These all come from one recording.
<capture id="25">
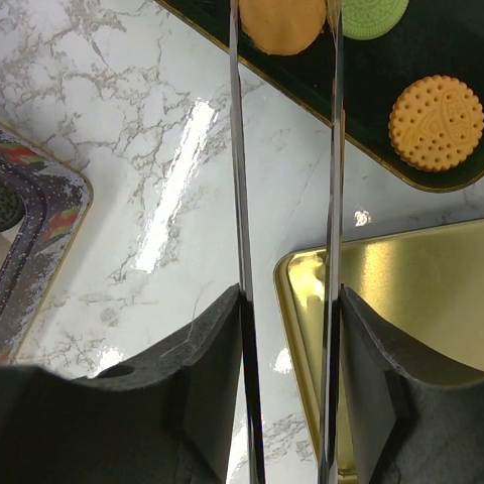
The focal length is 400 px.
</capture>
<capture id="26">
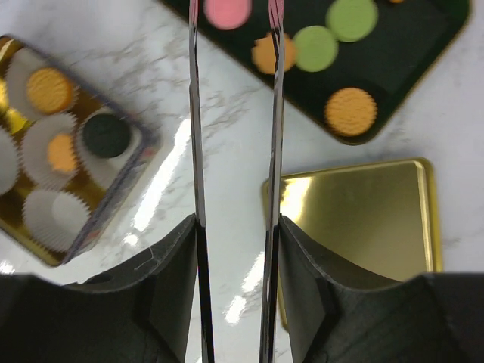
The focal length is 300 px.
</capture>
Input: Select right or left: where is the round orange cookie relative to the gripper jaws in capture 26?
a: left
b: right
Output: a
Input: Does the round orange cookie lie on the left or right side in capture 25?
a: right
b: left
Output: a
